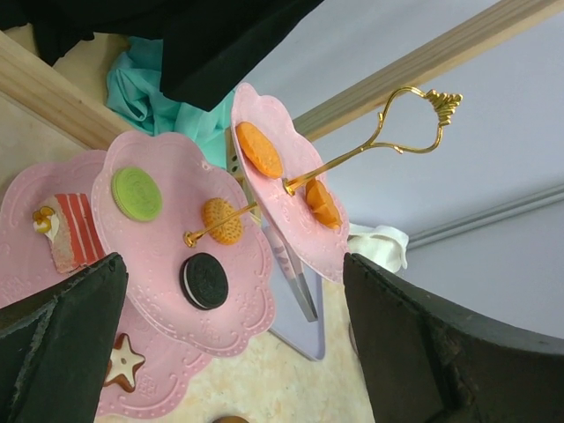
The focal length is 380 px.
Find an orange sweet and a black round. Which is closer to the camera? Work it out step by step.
Orange sweet: pixel (259, 150), depth ≈ 24.2 cm
Black round: pixel (203, 272), depth ≈ 30.4 cm
Comparison: 24.2 < 30.4
Closer: orange sweet
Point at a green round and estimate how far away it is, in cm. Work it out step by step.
Pixel: (137, 197)
Edges: (115, 173), (157, 215)
Apparent span = √((157 − 115)² + (215 − 173)²) = 59 px
True span ≈ 4.5 cm
Distance = focal length × true span ÷ apparent span = 380 × 4.5 ÷ 59 = 29.0 cm
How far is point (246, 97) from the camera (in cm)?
26.3
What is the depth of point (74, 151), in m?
0.40
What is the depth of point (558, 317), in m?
0.75
